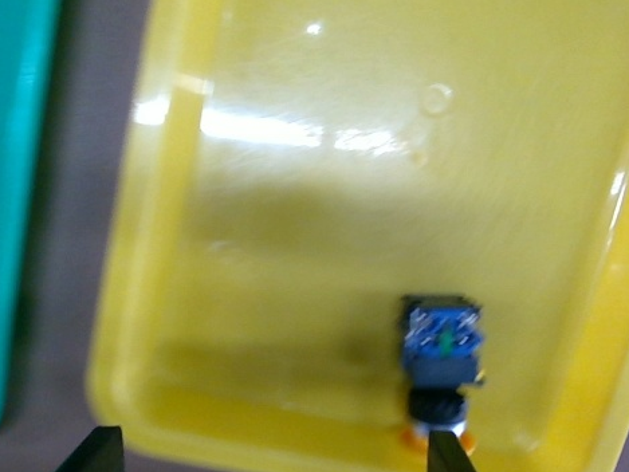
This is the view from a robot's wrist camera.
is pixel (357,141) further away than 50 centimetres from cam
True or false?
False
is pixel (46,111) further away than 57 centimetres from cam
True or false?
False
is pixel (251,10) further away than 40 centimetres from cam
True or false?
False
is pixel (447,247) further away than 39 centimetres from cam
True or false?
False
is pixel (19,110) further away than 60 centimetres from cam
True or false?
False
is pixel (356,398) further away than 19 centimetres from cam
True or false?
True
